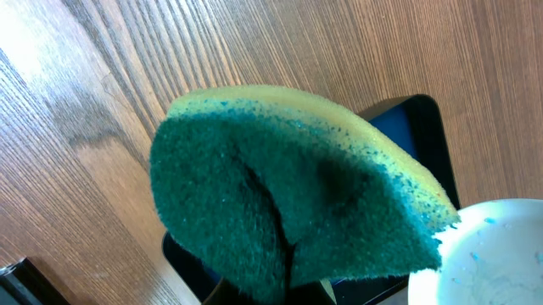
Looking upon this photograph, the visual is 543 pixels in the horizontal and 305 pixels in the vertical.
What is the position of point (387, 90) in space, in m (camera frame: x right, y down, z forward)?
(0.115, -0.064, 0.275)

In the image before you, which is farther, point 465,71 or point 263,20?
point 465,71

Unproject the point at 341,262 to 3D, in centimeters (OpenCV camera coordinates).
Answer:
(1.6, 2.5, 6.3)

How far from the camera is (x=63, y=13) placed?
7.76 inches

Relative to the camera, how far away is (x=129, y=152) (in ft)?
0.764

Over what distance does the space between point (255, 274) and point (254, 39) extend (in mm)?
211

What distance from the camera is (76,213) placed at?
0.236 meters

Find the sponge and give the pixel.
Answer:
(288, 195)

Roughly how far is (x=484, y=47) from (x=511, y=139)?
12.3 cm

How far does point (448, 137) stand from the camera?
1.012 feet

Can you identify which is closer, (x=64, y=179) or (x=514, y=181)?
(x=64, y=179)

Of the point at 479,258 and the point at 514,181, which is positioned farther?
the point at 514,181

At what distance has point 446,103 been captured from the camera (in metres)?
0.296

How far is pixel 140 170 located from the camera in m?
0.239

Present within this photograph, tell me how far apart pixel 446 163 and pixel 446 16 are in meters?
0.146

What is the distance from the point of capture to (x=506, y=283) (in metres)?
0.204

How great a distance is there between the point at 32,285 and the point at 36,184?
9.0 centimetres

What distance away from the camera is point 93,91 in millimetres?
215
